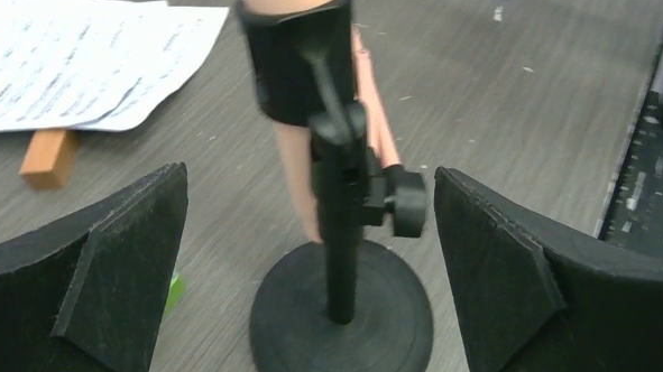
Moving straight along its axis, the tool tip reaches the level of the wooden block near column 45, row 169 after 120 millimeters.
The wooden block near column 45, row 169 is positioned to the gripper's left.
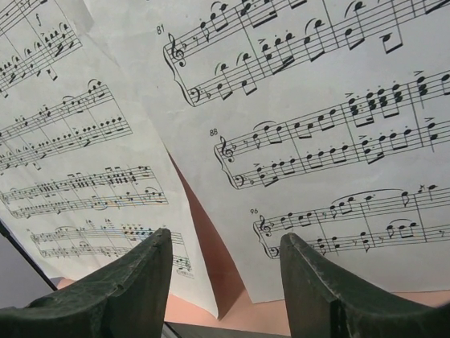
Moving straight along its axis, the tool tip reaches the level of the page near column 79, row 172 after 63 millimeters.
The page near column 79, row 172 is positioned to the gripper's left.
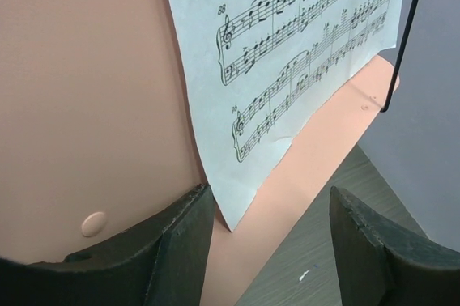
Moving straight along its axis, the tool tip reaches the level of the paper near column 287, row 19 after 54 millimeters.
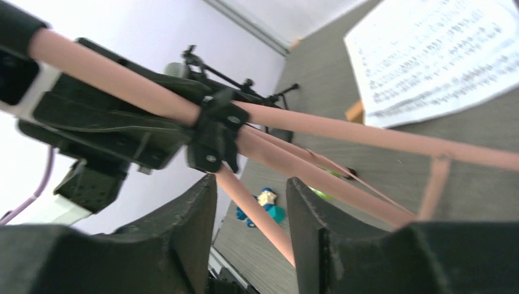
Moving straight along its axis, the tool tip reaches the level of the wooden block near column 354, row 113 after 269 millimeters.
